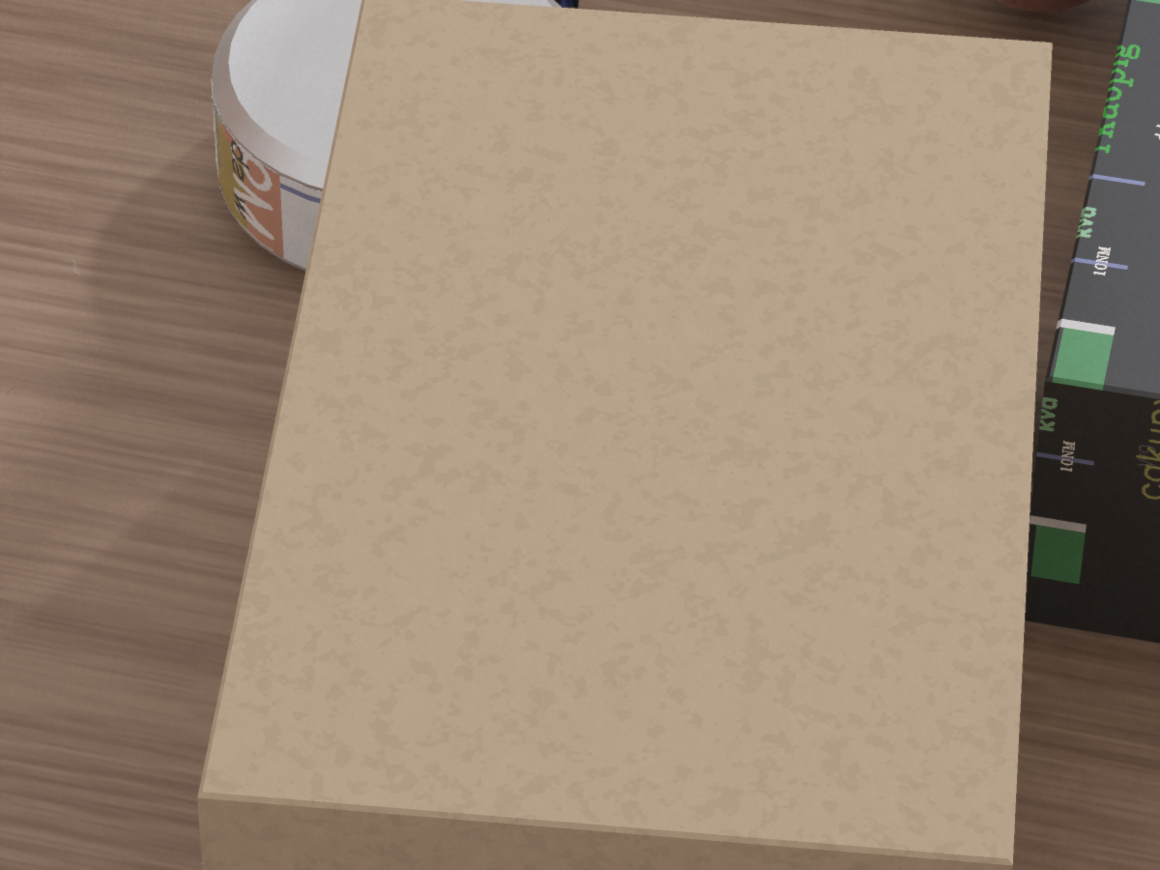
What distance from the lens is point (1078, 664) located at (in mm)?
990

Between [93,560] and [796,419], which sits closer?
[796,419]

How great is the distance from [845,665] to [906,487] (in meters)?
0.047

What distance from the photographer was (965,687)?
2.808ft

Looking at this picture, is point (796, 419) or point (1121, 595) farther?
point (1121, 595)

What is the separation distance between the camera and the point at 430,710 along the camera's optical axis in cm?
85.1

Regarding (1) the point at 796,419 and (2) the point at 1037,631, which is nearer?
(1) the point at 796,419

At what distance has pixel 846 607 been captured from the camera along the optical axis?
869 millimetres

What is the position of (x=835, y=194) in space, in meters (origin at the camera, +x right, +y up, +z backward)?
(0.051, 0.048, -0.948)

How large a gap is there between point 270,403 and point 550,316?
13.6cm

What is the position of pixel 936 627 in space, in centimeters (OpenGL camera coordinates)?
(6.5, -3.5, -86.6)

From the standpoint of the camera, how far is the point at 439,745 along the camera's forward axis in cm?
84.5

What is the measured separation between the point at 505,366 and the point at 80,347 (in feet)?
0.560

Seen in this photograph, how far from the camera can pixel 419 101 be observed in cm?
96.6

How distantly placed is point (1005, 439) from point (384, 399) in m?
0.118

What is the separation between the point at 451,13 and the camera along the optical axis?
3.234ft

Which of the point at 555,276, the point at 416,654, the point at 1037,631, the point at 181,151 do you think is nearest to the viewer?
the point at 416,654

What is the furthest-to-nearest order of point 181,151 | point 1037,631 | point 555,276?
point 181,151, point 1037,631, point 555,276

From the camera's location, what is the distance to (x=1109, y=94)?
1008mm

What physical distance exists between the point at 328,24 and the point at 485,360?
0.186m

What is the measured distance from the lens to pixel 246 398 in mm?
1043

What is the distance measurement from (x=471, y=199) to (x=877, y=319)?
8.6 centimetres

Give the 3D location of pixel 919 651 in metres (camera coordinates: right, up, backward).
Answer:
(0.061, -0.039, -0.862)
